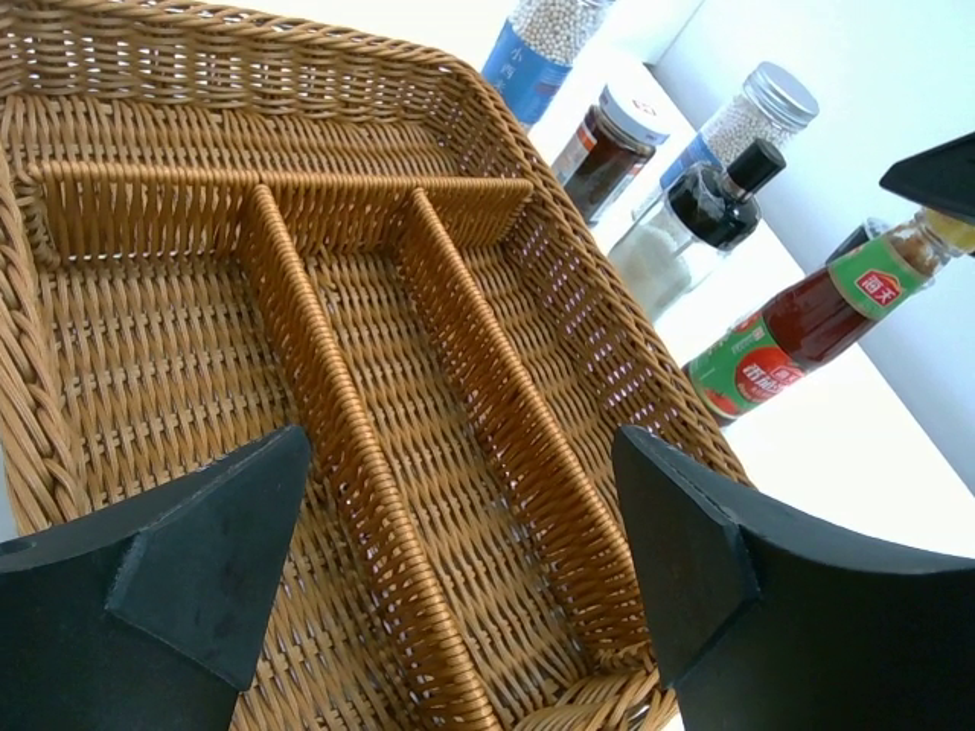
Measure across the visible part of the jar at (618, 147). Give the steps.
Real size ≈ 5.5 cm
Edges: (584, 119), (642, 166)
Size in the image = √((642 − 584)² + (166 − 119)²) = 75 px
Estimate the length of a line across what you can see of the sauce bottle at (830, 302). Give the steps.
Real size ≈ 4.6 cm
Edges: (812, 275), (856, 340)
Size in the image = √((856 − 812)² + (340 − 275)²) = 78 px
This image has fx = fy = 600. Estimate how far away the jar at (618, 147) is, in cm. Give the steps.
Distance = focal length × real size ÷ size in the image = 600 × 5.5 ÷ 75 = 44.0 cm
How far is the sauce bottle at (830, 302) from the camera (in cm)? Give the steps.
Distance = focal length × real size ÷ size in the image = 600 × 4.6 ÷ 78 = 35.4 cm
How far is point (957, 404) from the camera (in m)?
0.595
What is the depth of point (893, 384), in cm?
63.3
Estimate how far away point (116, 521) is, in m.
0.086
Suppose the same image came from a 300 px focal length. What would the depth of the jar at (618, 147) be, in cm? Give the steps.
Distance = focal length × real size ÷ size in the image = 300 × 5.5 ÷ 75 = 22.0 cm
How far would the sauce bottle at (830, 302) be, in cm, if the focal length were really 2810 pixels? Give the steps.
Distance = focal length × real size ÷ size in the image = 2810 × 4.6 ÷ 78 = 165.7 cm
